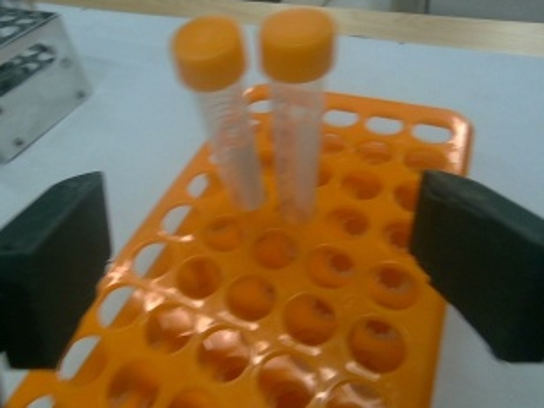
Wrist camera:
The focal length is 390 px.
To bring the orange cap at (x=297, y=36) to the orange-capped tube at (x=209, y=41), should the robot move it toward the left or the right side of the image?
Answer:
left
To head to the orange cap at (x=297, y=36), should the orange plastic rack at (x=256, y=311) move down or up in the image?
Answer:
up
As the camera sees it, how much left or right, up or down, and forward or back does the orange-capped tube at (x=209, y=41) need to travel to get to the orange plastic rack at (x=256, y=311)? (Unit: centimeters)
Answer:
1.5 centimeters right, 8.4 centimeters down, 3.4 centimeters forward
Is the orange cap at (x=297, y=36) under 3.6 centimeters wide?
Answer:
yep
